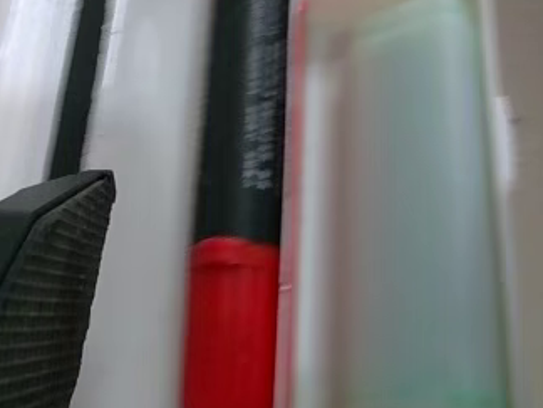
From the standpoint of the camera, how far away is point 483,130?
130mm

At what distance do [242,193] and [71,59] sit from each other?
2.14 inches

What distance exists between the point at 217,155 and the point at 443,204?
0.048m

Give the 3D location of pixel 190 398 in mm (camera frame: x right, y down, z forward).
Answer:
(-15, 37, 128)

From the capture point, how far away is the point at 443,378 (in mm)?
116

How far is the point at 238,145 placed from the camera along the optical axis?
14.0cm

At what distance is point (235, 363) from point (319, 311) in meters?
0.019

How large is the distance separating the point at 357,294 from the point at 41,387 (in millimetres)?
67

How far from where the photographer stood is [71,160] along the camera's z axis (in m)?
0.147

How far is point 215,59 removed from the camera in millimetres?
147

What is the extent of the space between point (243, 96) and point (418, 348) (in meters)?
0.063

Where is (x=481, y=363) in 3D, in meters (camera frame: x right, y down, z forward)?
(0.036, 0.027, 0.115)

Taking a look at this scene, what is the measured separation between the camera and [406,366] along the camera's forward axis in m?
0.118

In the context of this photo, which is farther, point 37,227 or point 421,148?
point 421,148

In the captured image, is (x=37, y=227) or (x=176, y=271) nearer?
(x=37, y=227)

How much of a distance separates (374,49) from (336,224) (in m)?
0.039

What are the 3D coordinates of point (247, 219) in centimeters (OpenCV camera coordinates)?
(-0.5, 0.3, 13.4)

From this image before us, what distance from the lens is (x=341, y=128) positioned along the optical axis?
0.142 metres

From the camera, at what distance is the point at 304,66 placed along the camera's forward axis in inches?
5.72

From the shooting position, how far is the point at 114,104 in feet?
0.495
